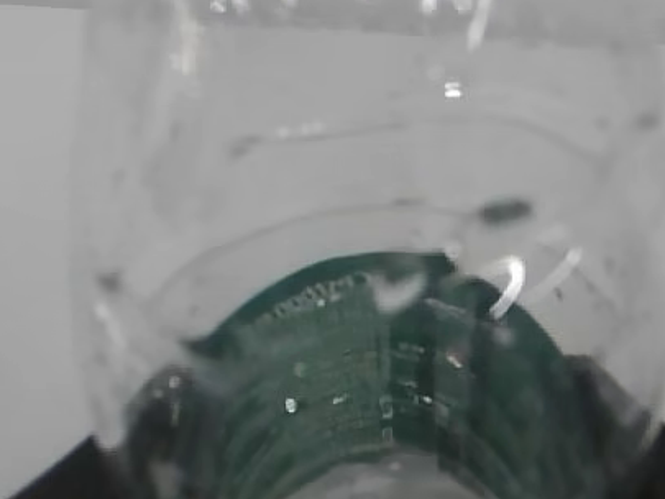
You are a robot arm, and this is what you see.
Q: Camera distance of the spot at pixel 355,23?
A: about 33.1 centimeters
Q: Camera distance of the spot at pixel 120,192?
A: about 25.6 centimeters
Q: Camera distance of the spot at pixel 64,209?
A: about 23.9 centimeters
Q: Camera distance of the spot at pixel 105,332?
A: about 21.3 centimeters
